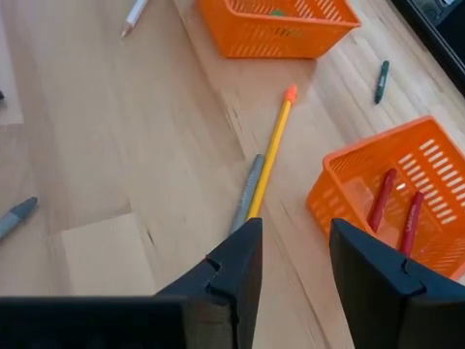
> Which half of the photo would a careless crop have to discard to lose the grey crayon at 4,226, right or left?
left
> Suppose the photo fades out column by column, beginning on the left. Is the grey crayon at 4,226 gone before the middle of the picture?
yes
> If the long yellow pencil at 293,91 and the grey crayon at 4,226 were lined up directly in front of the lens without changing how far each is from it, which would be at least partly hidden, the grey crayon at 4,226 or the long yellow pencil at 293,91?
the long yellow pencil
